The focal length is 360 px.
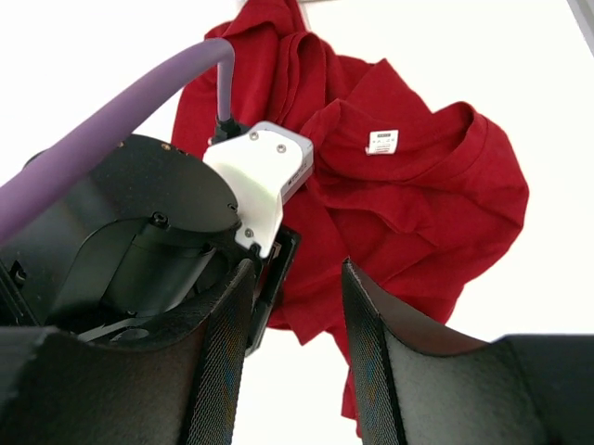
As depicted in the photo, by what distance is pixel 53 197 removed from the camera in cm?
7.2

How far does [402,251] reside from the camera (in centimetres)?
30.9

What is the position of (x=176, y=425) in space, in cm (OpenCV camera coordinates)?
(-2.3, 3.7, 6.6)

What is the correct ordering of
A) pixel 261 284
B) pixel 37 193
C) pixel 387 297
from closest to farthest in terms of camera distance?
pixel 37 193 < pixel 387 297 < pixel 261 284

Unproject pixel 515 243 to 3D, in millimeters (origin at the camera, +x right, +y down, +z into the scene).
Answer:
(184, 16, 309)

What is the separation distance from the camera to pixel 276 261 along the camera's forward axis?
0.781 ft

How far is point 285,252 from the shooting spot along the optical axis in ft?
0.774

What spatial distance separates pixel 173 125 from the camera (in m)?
0.405

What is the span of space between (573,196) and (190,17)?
17.76 inches

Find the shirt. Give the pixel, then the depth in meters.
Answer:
(418, 204), 0.297 meters

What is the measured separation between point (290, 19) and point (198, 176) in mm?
264

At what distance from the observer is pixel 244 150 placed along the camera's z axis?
7.83 inches

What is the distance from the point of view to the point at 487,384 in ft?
0.130

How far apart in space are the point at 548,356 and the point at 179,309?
3.25 inches

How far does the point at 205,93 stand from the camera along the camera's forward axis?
38.8 cm

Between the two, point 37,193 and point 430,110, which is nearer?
point 37,193

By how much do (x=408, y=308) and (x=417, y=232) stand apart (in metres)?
0.218

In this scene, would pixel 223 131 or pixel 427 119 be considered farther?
pixel 427 119
